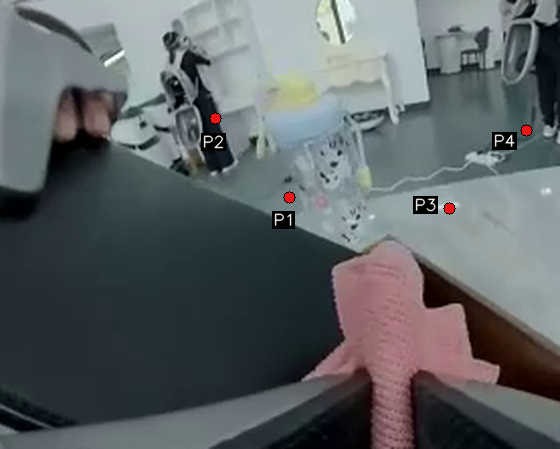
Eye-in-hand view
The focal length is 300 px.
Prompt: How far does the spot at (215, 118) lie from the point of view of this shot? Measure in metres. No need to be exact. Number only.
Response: 3.7

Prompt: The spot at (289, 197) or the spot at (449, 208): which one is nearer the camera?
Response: spot at (449, 208)

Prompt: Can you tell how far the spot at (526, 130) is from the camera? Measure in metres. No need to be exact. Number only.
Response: 2.1

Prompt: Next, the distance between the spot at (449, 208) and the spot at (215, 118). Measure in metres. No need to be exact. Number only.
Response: 3.6

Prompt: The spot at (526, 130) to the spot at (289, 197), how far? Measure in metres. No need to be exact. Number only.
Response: 2.3

